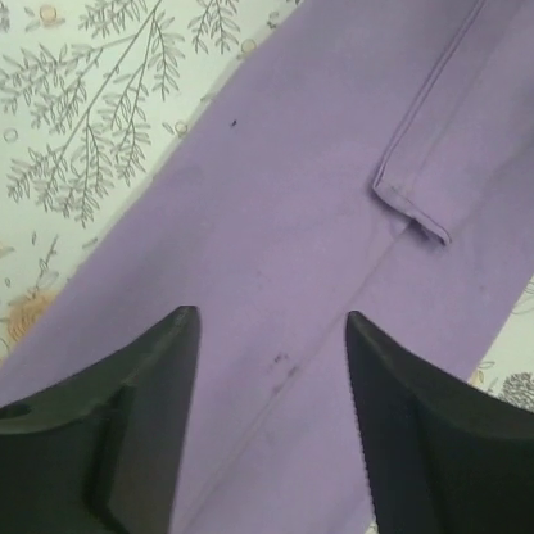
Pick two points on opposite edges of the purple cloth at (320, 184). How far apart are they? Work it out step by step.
Actual size ≈ 21.0 cm
Edge pixels: (212, 105), (504, 319)
Size in the image = √((504 - 212)² + (319 - 105)²) = 362 px
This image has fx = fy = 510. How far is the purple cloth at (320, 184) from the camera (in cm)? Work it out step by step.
Depth = focal length · actual size / size in the image = 510 · 21.0 / 362 = 29.6 cm
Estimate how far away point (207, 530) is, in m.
0.272
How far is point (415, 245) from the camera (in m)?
0.288
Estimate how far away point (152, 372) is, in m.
0.096
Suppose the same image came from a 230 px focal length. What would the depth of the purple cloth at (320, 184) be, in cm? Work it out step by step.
Depth = focal length · actual size / size in the image = 230 · 21.0 / 362 = 13.3 cm
